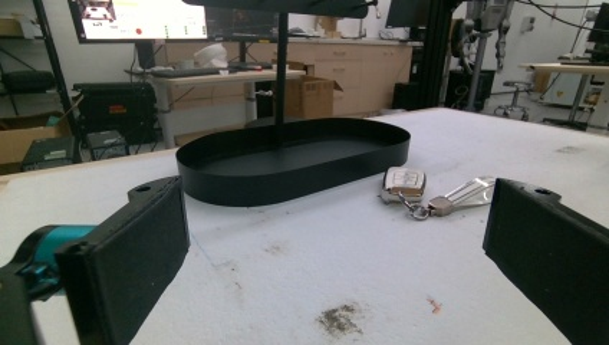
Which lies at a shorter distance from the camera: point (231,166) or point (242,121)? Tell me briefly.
The nearer one is point (231,166).
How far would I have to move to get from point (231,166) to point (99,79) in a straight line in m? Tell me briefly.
2.85 metres or so.
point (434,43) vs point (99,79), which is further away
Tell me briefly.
Point (99,79).
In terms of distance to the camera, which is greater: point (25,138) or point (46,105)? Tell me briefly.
Probably point (46,105).
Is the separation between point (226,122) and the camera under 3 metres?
yep
